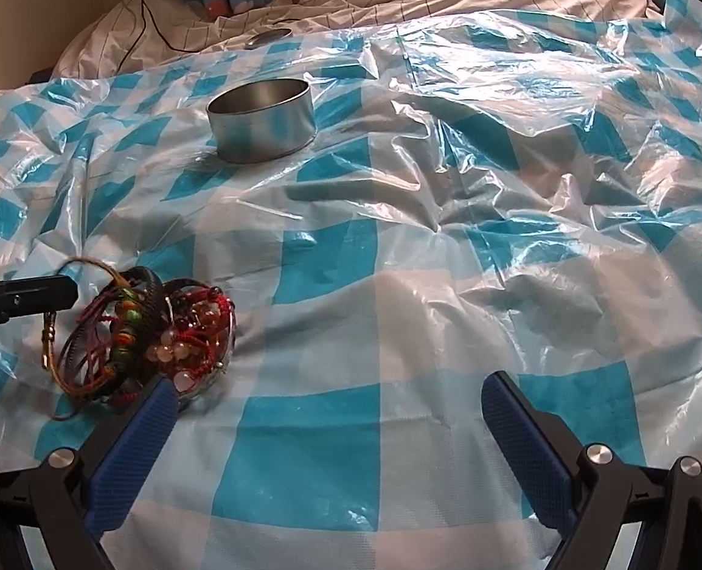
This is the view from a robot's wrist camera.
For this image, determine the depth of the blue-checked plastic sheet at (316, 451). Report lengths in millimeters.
About 121 mm
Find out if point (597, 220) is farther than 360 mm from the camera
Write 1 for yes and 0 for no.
0
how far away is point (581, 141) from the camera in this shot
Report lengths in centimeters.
About 22.9 cm
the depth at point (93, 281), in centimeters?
About 22.0 cm
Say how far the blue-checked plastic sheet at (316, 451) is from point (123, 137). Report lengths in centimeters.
About 42.4 cm
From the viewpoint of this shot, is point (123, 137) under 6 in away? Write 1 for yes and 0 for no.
0
